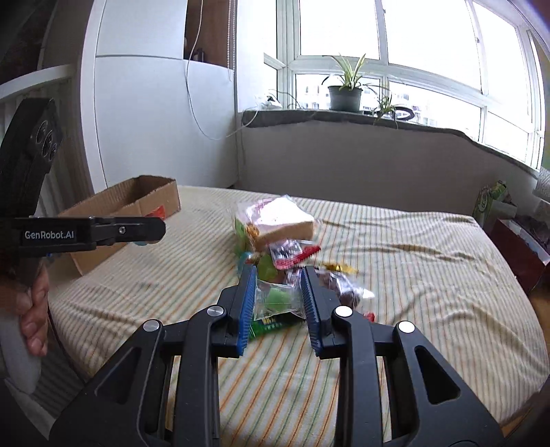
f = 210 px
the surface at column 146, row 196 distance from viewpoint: 12.2 in
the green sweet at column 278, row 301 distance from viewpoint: 4.4 in
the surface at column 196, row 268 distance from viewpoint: 9.8 in
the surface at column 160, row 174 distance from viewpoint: 21.0 in
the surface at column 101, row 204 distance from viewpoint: 13.9 in
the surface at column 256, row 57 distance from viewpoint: 33.6 in
